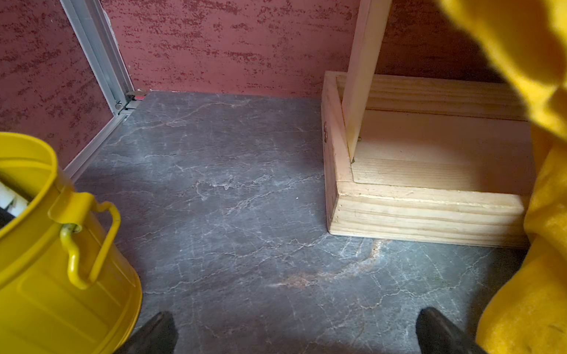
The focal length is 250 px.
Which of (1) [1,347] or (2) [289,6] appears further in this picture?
(2) [289,6]

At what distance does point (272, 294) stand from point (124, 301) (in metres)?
0.100

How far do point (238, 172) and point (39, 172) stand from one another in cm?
16.7

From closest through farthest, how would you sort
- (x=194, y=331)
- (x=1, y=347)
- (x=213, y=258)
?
(x=1, y=347) → (x=194, y=331) → (x=213, y=258)

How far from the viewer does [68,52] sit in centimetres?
36.3

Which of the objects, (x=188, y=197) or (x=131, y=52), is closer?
(x=188, y=197)

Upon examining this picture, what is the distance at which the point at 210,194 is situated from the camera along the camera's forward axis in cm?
26.6

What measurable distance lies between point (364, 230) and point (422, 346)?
0.435ft

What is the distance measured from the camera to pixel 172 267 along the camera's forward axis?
0.686 ft

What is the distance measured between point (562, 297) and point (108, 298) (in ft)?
0.911

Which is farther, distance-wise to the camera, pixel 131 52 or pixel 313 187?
pixel 131 52

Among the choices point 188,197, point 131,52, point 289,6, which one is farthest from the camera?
point 131,52

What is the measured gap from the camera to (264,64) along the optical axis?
41.1 centimetres

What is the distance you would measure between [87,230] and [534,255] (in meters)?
0.283

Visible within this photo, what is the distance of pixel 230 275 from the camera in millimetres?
204

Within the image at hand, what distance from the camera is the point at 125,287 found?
171 mm

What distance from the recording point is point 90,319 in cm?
14.5

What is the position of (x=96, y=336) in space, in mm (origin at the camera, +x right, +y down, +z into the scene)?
(-110, 89, 152)

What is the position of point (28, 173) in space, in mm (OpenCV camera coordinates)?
(-142, -2, 148)

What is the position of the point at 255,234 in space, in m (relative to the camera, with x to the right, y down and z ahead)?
(-0.026, 0.050, 0.232)

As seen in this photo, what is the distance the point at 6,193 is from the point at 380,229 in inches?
9.70

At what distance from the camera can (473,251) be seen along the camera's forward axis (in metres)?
0.214

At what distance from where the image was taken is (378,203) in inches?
7.67
